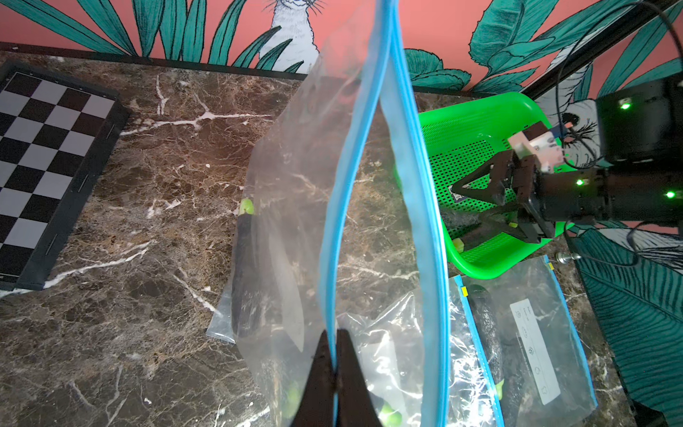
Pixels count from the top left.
Input: Depth ordering question: pixel x=576, y=219 in front of pixel x=122, y=146 relative to the camera? True or false?
Output: true
Input: Is pixel x=528, y=86 more remote from the camera than pixel x=463, y=385? True or false?
Output: true
Input: I need to know: is pixel x=114, y=104 over 150 mm from the camera? True or false?
Output: true
Input: Pixel x=191, y=396 — depth in millimetres? No need to be exact.
Output: 291
